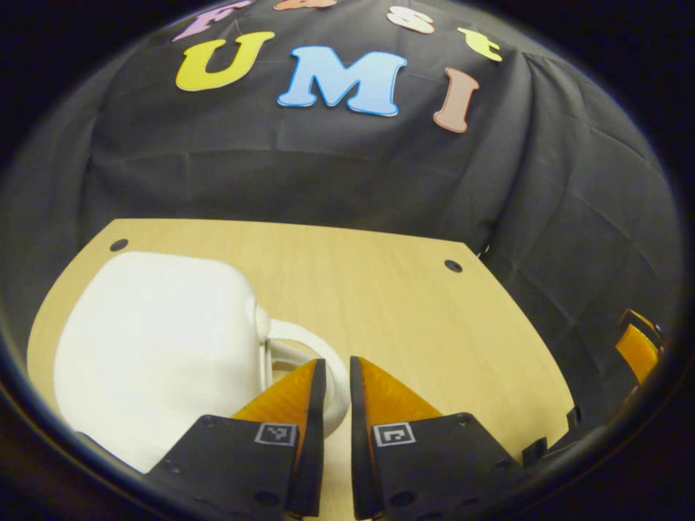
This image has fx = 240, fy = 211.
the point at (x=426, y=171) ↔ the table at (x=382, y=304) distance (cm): 60
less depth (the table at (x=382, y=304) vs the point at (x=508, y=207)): table at (x=382, y=304)
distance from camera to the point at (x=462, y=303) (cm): 49
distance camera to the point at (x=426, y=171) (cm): 75
